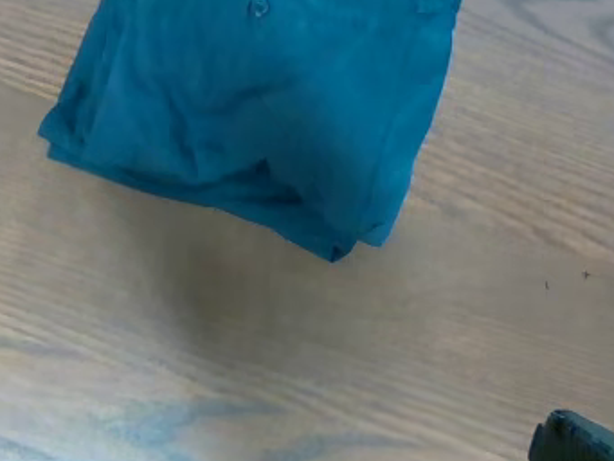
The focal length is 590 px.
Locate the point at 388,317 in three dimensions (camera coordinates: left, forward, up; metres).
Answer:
(-0.060, 0.445, -0.066)

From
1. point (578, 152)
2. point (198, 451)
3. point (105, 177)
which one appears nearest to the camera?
point (198, 451)

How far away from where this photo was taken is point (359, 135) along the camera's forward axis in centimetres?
39.7

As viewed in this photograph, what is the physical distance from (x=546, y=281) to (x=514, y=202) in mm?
70

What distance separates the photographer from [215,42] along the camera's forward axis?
1.318ft

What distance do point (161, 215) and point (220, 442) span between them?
0.554 ft

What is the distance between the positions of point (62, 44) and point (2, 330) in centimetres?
23.7

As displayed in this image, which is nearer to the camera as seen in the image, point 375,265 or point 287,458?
point 287,458

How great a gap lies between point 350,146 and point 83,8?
0.271 metres

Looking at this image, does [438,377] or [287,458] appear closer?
[287,458]

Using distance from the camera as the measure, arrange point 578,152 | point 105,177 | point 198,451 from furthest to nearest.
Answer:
point 578,152 > point 105,177 > point 198,451

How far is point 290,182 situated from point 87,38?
0.222 meters

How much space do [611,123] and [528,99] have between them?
0.267ft

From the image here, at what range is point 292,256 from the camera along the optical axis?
1.463ft

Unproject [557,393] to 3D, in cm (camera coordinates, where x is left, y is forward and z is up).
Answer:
(-18.8, 45.4, -12.3)

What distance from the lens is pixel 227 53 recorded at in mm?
400

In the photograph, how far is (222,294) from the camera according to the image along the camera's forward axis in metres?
0.424

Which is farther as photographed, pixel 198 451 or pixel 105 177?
pixel 105 177

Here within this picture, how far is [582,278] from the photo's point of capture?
49.3 centimetres

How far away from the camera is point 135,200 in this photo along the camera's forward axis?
1.425 ft

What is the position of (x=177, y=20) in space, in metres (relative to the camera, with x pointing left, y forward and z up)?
(0.092, 0.407, 0.148)

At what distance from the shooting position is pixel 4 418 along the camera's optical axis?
1.196ft

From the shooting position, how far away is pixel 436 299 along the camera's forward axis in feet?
1.505
